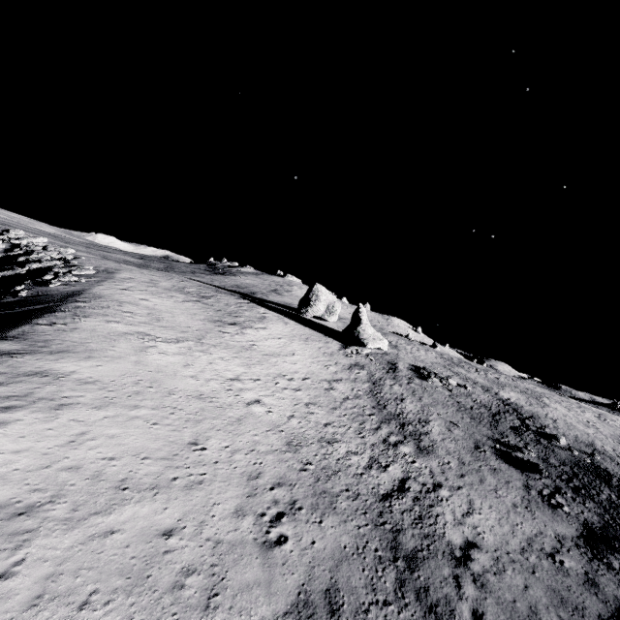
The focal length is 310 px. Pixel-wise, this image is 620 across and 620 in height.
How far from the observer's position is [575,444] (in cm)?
3120

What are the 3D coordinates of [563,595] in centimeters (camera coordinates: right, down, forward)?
(1154, 1300, 1412)

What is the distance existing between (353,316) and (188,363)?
1164 inches

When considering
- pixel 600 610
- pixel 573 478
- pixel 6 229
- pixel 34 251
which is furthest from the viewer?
pixel 6 229

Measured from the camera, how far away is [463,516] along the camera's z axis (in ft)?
59.2

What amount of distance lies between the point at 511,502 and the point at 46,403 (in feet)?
90.2

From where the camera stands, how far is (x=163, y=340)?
1017 inches

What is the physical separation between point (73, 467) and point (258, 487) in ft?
25.0

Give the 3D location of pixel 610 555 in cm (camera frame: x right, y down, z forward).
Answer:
(1713, 1399, 1766)

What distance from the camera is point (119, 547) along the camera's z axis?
9422 mm

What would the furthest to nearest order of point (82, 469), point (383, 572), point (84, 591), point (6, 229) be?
point (6, 229)
point (383, 572)
point (82, 469)
point (84, 591)

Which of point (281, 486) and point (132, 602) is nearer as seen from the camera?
point (132, 602)

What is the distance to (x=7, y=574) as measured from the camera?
25.0ft

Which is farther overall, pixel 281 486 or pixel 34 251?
pixel 34 251

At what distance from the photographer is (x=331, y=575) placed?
37.8 feet

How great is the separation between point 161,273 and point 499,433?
5284cm

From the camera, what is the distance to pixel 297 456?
18828 mm

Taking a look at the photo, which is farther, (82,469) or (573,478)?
(573,478)

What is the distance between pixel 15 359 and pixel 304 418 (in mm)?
17687

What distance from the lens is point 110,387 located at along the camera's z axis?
17250 mm

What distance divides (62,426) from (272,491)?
31.6ft

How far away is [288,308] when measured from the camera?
193ft

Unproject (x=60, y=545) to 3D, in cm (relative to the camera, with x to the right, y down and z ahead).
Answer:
(-705, 666, 876)
